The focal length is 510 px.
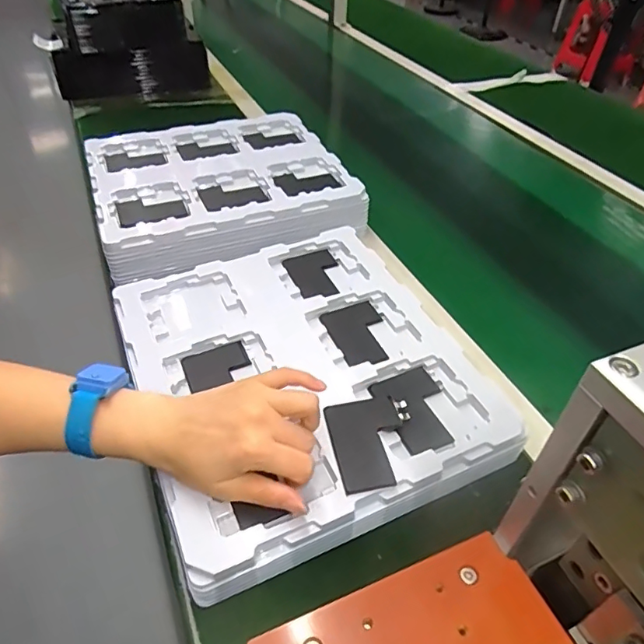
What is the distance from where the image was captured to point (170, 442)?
1.129ft

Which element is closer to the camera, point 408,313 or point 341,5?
point 408,313

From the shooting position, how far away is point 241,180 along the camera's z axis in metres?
0.661

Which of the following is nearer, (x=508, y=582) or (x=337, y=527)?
(x=508, y=582)

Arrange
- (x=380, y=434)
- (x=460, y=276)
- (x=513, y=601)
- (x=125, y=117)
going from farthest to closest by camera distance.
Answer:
(x=460, y=276)
(x=125, y=117)
(x=380, y=434)
(x=513, y=601)

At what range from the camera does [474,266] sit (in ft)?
4.729

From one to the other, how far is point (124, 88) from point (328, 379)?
35.63 inches

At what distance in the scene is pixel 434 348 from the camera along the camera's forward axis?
1.535 feet

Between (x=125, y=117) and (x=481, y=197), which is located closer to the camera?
(x=125, y=117)

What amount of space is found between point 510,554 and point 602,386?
0.431 feet

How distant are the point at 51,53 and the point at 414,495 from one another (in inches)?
42.00

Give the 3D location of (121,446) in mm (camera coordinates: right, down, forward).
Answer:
(-138, 86, 351)

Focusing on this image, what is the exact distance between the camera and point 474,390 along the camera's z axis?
43.6 cm

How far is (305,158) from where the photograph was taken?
70.2cm

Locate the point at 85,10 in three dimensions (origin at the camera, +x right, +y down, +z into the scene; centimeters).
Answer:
(-42.7, -56.2, 91.6)

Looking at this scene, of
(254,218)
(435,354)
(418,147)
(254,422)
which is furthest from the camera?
(418,147)

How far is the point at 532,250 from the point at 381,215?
0.420 m

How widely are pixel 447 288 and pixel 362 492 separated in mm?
1181

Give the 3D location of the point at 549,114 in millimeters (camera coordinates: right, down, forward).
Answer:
(488, -444, 1089)

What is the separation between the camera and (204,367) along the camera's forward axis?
47.5cm

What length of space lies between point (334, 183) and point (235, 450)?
0.431 meters

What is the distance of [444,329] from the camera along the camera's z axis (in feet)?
1.603

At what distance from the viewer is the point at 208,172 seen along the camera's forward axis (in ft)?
2.186
